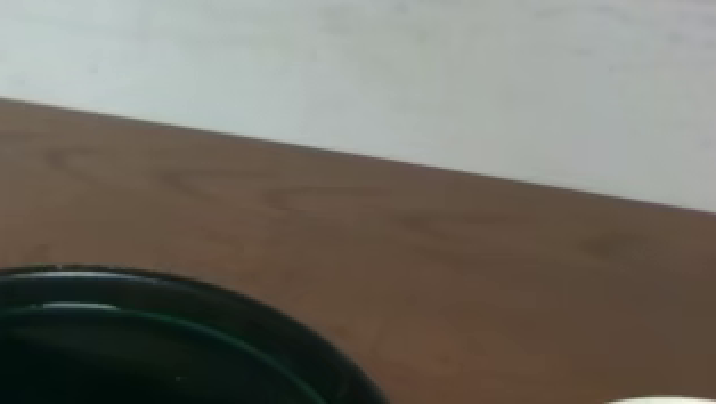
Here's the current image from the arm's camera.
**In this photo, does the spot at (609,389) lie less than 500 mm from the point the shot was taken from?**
yep

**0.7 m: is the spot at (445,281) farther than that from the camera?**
nope

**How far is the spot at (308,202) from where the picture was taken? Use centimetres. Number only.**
55.9

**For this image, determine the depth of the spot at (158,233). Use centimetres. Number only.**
50.6

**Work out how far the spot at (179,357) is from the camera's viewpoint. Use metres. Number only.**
0.371

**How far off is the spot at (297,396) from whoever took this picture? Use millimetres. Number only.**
350

